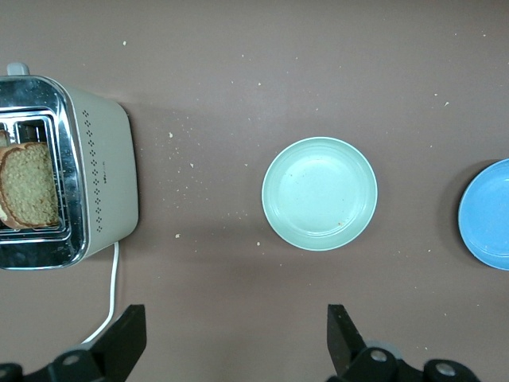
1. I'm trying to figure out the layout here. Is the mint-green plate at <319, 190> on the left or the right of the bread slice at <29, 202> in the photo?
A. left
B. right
B. right
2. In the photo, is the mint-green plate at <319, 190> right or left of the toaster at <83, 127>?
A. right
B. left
A. right
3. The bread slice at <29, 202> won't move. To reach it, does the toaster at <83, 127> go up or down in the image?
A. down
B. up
A. down
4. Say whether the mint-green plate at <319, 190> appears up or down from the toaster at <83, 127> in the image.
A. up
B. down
B. down
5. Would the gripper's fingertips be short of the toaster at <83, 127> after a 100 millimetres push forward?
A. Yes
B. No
A. Yes
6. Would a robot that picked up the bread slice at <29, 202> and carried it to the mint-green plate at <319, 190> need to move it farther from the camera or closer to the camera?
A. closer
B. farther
B. farther
